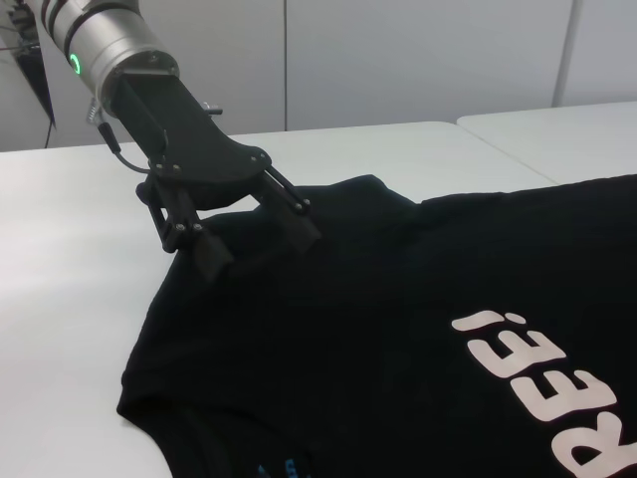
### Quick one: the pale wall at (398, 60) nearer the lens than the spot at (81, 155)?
No.

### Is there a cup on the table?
No, there is no cup on the table.

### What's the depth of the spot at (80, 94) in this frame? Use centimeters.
About 83.4 cm.

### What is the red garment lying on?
The garment is black, not red, and it is lying on a white table.

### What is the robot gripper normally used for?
Grasping and moving objects.

